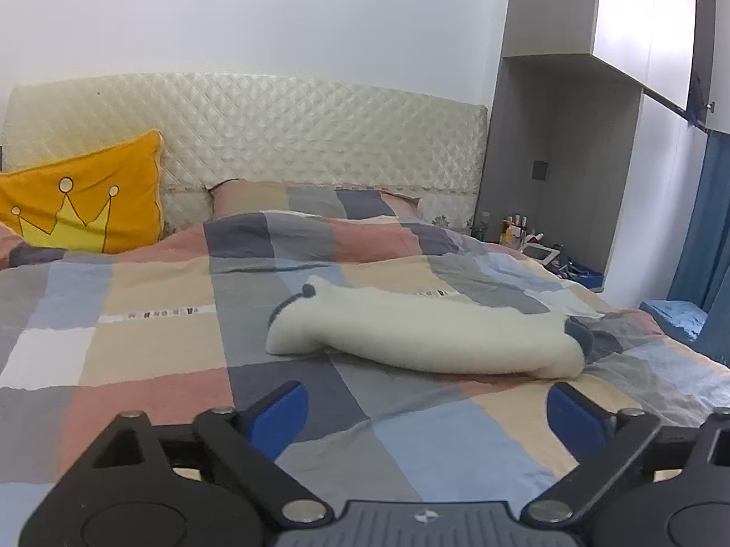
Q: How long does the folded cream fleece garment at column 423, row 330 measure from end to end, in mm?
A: About 516 millimetres.
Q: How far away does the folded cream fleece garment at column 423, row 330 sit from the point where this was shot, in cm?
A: Roughly 65.0 centimetres from the viewpoint.
